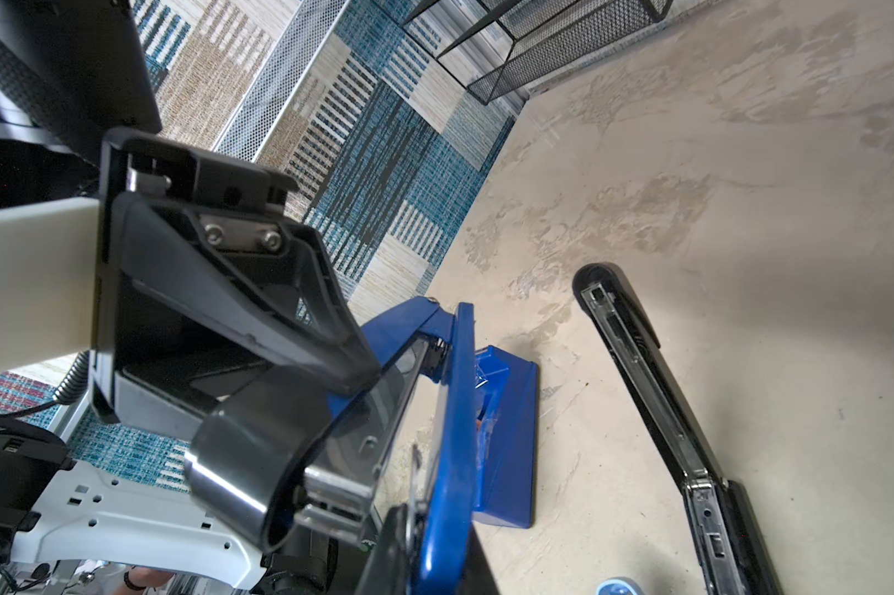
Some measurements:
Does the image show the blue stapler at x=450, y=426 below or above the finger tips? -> Above
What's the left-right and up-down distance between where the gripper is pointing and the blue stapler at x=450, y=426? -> Right: 0.7 cm, up: 2.3 cm
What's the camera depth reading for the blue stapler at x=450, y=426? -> 9.2 cm
